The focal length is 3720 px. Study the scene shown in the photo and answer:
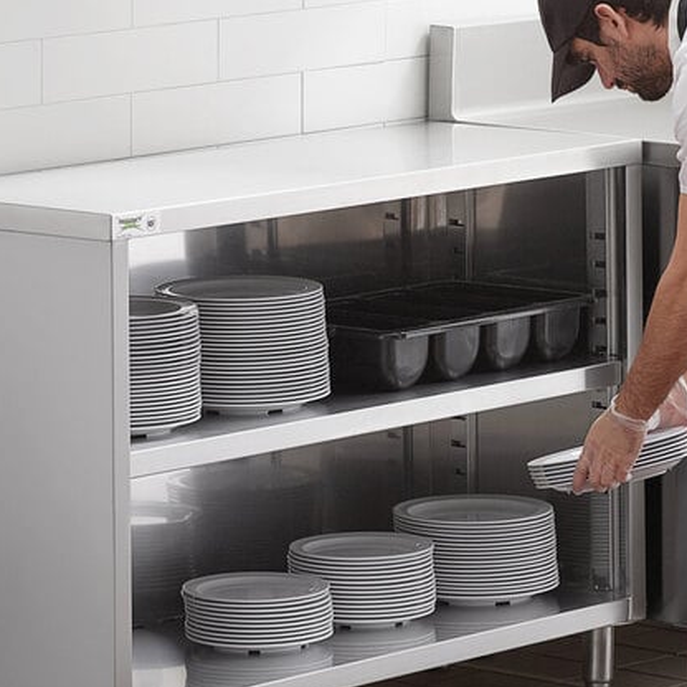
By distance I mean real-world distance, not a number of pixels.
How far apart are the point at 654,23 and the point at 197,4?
1.42 m

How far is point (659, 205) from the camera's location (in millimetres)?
7374

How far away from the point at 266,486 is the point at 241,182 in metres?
1.17

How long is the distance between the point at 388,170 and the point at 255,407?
1.67 ft

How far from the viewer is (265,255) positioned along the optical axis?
24.9 ft

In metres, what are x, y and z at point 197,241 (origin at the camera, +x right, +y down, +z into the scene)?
(-0.29, -0.20, 7.39)

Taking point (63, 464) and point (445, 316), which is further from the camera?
point (445, 316)

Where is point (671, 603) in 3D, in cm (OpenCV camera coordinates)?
(67, 53, 754)

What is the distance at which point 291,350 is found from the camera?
22.3 feet

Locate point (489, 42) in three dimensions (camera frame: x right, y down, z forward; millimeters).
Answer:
(317, -654, 8082)

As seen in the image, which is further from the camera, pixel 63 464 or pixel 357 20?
pixel 357 20

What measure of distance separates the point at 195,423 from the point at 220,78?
3.48 ft

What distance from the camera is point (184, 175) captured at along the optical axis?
6806mm

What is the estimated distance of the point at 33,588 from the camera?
635 cm

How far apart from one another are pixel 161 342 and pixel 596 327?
1309 millimetres

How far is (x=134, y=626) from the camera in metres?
7.20

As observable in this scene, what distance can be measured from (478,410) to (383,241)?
924 millimetres

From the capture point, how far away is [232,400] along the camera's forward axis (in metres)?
6.70

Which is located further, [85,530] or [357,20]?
[357,20]

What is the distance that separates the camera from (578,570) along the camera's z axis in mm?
7722

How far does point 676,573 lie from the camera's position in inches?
296
